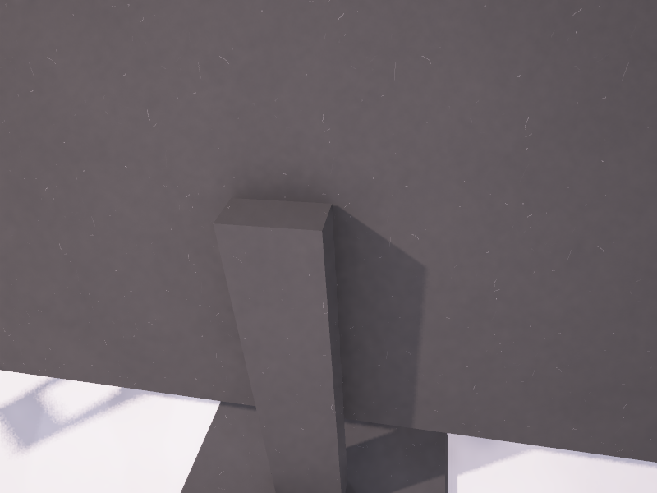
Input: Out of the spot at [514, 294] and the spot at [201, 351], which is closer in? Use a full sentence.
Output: Of the spot at [201, 351] and the spot at [514, 294], the one nearer the lens is the spot at [514, 294].
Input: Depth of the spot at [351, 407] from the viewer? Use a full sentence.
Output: The range from the camera to the spot at [351, 407] is 34.6 cm.
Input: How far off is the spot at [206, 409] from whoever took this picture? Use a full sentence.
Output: The spot at [206, 409] lies at roughly 47.9 cm from the camera.
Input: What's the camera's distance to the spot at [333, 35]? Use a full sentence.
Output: From the look of it, the spot at [333, 35] is 19.8 cm from the camera.
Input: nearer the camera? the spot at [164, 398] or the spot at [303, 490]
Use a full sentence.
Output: Looking at the spot at [164, 398] and the spot at [303, 490], the camera sits closer to the spot at [303, 490].
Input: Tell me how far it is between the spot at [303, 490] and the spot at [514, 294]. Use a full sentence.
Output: The actual distance between the spot at [303, 490] and the spot at [514, 294] is close to 23.9 cm.
